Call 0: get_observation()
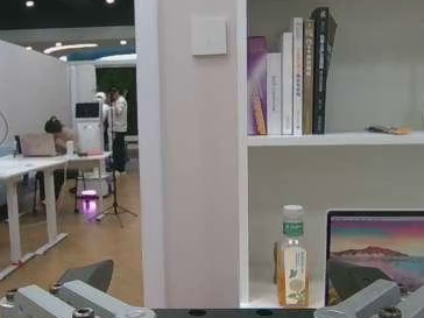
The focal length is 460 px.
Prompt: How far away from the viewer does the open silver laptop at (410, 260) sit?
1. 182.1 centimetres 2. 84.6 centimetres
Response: 2

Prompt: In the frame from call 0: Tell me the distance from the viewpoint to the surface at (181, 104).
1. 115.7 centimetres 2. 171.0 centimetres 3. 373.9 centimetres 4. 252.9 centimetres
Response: 1

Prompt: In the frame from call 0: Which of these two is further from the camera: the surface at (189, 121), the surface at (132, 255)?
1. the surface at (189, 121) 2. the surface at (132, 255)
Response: 2

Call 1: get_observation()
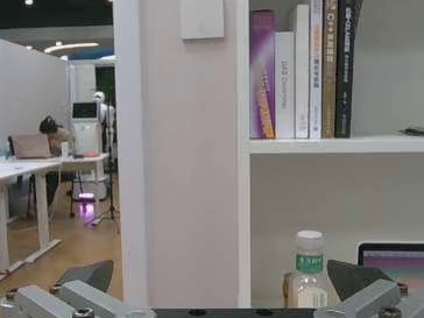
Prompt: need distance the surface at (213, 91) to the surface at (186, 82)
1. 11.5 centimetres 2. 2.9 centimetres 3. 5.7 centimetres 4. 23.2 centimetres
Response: 3

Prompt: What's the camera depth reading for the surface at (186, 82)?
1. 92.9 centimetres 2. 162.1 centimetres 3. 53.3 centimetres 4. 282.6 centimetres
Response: 1

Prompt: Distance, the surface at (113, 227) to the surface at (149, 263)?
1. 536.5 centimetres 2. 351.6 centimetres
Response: 2

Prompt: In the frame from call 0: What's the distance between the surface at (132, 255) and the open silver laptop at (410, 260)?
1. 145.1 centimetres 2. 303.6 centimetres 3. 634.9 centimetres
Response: 2

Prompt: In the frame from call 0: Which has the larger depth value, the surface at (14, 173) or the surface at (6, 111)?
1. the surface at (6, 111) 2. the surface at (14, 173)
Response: 1

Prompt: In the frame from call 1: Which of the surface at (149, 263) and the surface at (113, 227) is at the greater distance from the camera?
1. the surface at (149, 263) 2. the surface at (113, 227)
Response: 2

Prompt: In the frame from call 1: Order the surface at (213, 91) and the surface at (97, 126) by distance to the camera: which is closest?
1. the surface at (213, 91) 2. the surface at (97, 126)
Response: 1

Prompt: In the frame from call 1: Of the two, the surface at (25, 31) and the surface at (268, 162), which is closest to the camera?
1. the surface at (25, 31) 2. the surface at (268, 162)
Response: 2

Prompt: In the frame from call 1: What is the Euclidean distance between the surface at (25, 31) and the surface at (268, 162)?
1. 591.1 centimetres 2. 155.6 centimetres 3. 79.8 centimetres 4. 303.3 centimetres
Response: 1

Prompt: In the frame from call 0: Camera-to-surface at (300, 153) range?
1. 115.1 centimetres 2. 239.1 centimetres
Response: 1

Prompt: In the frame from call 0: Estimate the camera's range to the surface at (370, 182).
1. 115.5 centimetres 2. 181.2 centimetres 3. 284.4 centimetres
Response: 1

